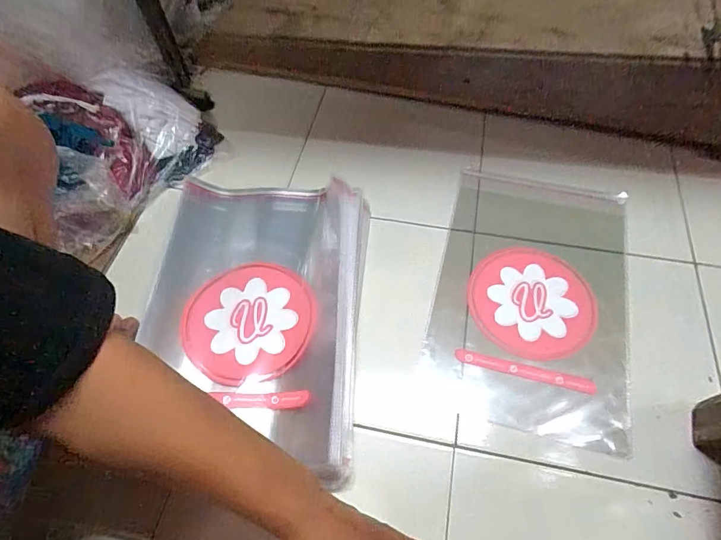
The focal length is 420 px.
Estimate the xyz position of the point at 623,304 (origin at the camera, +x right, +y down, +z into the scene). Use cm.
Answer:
(34.4, 4.6, 55.6)

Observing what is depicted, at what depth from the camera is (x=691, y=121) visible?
2.326 feet

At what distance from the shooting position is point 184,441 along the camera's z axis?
0.29 m

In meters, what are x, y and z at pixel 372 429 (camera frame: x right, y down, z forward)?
(0.013, 0.184, 0.490)

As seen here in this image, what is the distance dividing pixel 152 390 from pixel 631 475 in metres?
0.49

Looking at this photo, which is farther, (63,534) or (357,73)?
(357,73)

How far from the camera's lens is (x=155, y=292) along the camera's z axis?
0.67 m

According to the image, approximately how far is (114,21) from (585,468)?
902 mm

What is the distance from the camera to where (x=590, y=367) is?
52.6cm

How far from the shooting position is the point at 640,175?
68.1cm

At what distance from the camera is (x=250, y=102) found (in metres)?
0.96

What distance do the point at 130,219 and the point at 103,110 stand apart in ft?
0.60

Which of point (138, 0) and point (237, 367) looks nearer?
point (237, 367)

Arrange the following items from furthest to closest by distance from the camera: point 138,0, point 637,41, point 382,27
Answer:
point 382,27
point 637,41
point 138,0

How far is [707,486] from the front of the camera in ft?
1.49

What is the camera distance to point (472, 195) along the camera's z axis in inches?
26.31

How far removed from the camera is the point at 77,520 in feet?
1.41

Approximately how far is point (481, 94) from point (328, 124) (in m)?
0.31

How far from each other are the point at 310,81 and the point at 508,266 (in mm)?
526

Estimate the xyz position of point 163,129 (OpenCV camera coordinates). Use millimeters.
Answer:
(-323, -231, 694)

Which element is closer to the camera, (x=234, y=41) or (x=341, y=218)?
(x=341, y=218)

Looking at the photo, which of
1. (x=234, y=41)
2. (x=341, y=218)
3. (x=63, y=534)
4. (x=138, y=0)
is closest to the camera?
(x=63, y=534)

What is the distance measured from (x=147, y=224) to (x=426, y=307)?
44.4 centimetres
